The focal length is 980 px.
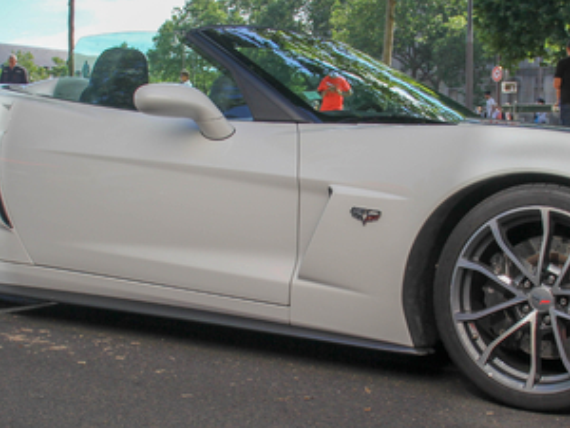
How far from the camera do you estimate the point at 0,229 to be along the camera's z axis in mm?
4254

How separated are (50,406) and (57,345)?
87 cm

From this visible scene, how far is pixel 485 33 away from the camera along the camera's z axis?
35390 mm

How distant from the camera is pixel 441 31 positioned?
226 ft

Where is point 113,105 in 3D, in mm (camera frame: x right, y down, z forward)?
(-693, -436, 4033)

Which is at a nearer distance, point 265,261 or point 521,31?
point 265,261

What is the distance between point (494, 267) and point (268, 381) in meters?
0.90

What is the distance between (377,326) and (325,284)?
0.23m

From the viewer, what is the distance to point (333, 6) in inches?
2944

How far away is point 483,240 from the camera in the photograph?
3.10 metres

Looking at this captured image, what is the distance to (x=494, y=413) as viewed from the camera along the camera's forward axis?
3038 mm

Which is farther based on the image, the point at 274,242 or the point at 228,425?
the point at 274,242

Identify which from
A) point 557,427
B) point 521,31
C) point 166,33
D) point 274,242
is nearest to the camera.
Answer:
point 557,427

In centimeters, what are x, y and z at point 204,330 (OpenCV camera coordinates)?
(-35, 51, 429)

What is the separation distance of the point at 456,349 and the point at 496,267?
0.30 m

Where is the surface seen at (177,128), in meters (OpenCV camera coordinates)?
(-0.40, -0.32, 3.73)

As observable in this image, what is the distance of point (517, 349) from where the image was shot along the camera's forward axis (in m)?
3.14

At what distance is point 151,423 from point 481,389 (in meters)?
1.06

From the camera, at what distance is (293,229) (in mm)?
3403

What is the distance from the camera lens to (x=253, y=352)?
3.85 metres

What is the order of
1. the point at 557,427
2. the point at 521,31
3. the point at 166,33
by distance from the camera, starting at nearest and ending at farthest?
the point at 557,427, the point at 166,33, the point at 521,31

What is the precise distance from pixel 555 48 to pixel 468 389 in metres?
34.5
